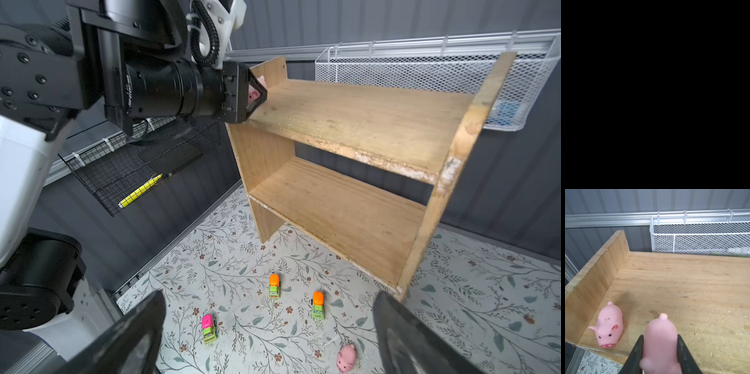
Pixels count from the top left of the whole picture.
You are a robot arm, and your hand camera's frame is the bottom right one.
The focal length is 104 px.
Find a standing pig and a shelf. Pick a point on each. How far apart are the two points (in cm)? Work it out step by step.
Standing pig: pixel (609, 326), depth ≈ 12.0 cm
Shelf: pixel (703, 293), depth ≈ 17.4 cm
Difference in the image plane ≈ 13.6 cm
Depth difference = 17.4 − 12.0 = 5.4 cm
Total distance = √(difference in the image plane² + depth difference²) = √(13.6² + 5.4²) = 14.6 cm
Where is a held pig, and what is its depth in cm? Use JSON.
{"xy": [661, 328], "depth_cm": 8.0}
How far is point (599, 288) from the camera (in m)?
0.167
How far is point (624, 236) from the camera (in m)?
0.232
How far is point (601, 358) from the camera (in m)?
0.485
